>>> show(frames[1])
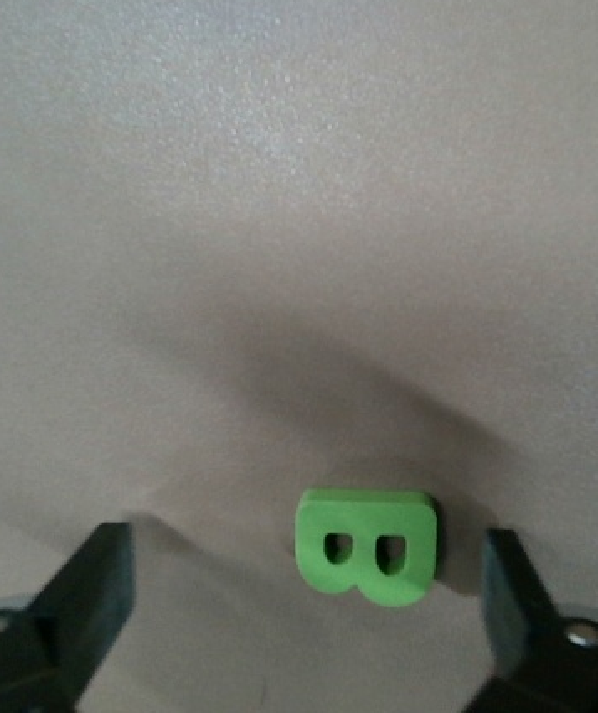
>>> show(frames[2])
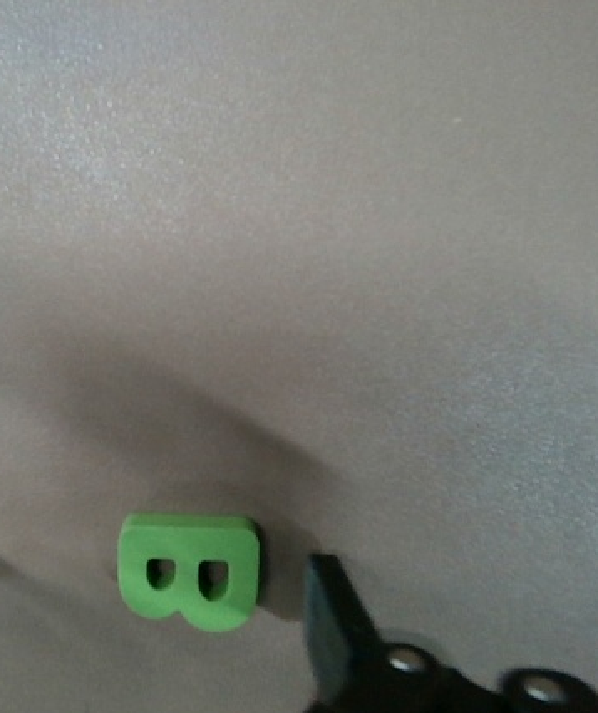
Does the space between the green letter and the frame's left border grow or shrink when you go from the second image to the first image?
Grow.
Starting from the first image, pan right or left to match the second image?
Right.
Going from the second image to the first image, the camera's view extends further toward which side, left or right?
Left.
